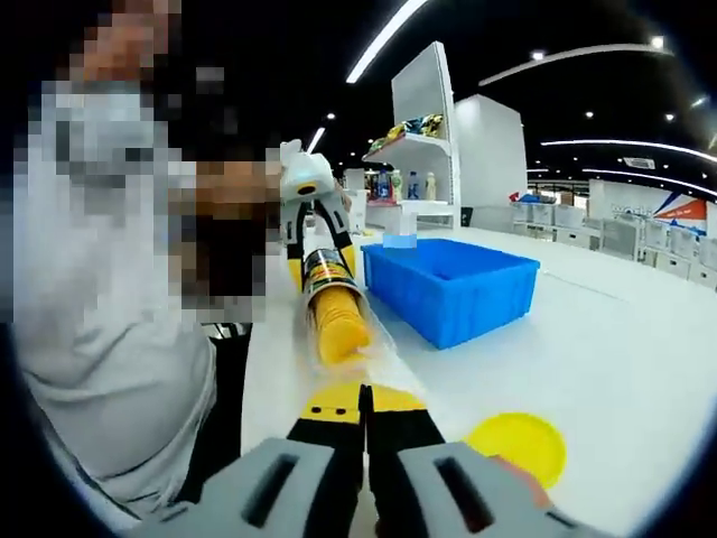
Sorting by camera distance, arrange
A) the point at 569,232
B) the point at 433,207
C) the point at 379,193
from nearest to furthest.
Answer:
the point at 433,207 → the point at 379,193 → the point at 569,232

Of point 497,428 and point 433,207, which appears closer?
point 497,428

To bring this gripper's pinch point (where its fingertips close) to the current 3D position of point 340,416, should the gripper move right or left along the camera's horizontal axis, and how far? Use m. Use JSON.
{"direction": "left", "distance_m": 0.023}

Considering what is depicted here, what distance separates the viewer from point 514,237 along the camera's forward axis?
98.9 centimetres

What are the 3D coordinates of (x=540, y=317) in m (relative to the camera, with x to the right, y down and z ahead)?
(0.227, 0.065, 0.256)

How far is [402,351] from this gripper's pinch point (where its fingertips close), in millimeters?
104

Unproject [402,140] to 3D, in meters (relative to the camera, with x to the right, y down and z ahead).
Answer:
(0.166, -0.703, 1.146)

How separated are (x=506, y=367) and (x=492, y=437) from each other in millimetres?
87

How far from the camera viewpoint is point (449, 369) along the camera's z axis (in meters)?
0.19

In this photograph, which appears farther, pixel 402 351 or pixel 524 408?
pixel 402 351

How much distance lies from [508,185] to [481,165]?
1.687 feet

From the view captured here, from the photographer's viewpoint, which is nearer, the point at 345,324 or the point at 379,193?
the point at 345,324

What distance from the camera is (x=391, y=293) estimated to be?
1.017ft

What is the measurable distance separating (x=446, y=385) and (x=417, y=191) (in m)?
1.46

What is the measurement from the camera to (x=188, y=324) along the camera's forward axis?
23.4cm

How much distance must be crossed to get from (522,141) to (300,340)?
4.01 metres

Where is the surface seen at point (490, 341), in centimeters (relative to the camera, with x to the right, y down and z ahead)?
(12.8, 7.7, 22.6)

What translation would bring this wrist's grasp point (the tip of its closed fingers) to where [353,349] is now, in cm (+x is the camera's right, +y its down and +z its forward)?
(-2.7, 1.0, 6.0)

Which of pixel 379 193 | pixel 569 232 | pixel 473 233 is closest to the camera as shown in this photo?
pixel 473 233

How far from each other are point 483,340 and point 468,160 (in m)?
3.10

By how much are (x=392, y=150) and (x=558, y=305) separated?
134.9 centimetres

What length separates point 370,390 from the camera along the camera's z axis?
104 millimetres

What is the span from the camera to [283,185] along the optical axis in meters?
0.28

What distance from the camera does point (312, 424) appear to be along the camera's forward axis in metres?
0.07

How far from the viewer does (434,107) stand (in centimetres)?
122.8

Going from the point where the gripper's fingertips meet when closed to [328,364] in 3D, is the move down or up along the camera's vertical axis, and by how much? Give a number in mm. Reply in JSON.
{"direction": "down", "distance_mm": 23}

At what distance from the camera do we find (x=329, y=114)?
3586mm
